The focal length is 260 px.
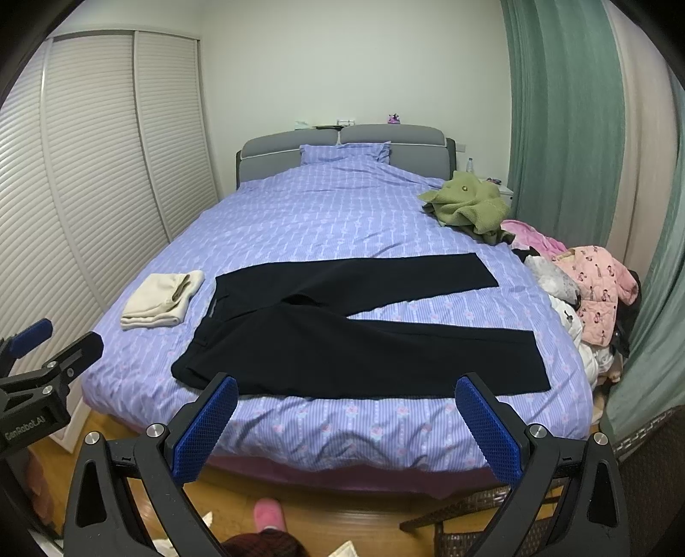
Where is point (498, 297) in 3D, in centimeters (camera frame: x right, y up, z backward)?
(45.7, -0.5, -69.0)

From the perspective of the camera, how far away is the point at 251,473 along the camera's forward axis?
59.3 cm

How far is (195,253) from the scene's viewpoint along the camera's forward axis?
3.376ft

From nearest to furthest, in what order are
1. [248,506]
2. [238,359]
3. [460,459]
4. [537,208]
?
[460,459]
[238,359]
[248,506]
[537,208]

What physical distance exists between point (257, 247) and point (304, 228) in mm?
215

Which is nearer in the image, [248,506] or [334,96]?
[248,506]

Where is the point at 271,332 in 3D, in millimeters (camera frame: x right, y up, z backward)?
(-174, -87, -608)

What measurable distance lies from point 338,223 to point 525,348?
2.825 ft

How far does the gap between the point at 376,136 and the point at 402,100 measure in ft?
1.520

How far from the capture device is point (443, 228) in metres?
1.051

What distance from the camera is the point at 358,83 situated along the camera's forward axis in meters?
1.701

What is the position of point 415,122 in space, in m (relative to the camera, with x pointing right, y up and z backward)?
(0.607, 1.493, -1.847)

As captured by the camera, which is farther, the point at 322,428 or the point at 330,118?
the point at 330,118

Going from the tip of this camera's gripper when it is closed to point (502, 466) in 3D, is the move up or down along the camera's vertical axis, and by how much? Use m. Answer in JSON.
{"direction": "down", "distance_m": 0.027}

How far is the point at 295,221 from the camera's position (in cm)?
117.1

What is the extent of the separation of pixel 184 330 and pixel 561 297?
4.192 feet

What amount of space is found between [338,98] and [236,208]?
136.4 centimetres

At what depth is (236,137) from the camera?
2052 millimetres

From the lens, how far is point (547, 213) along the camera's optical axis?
138.6 cm

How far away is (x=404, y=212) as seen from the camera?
3.915 ft

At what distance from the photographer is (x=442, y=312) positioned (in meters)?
0.669

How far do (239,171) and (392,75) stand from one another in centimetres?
156.4

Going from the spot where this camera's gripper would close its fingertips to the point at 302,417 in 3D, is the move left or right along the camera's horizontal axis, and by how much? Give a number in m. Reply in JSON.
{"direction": "left", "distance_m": 0.087}

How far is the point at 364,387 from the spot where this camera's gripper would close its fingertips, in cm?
41.9

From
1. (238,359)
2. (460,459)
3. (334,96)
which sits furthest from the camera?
(334,96)

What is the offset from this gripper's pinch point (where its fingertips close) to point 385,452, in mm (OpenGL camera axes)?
(79, -269, -317)

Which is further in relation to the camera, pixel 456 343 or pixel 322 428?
pixel 456 343
